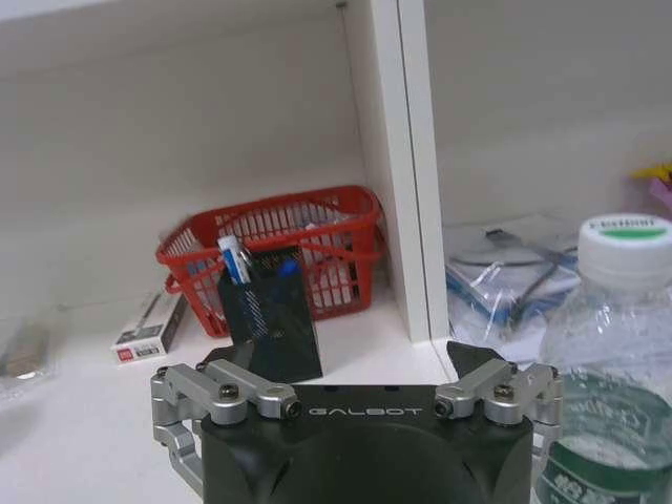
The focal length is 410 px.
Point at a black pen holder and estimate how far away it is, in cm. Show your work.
Location: (268, 320)
Opposite edges: (228, 327), (310, 310)
Size in the image = √((310 - 228)² + (327 - 310)²) = 84 px
Physical size ≈ 7.2 cm
Depth = focal length × physical size / size in the image = 410 × 7.2 / 84 = 35.1 cm
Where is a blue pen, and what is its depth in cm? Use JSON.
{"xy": [233, 257], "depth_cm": 38.5}
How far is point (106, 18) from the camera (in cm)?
33.0
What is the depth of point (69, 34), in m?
0.36
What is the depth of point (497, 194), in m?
0.60
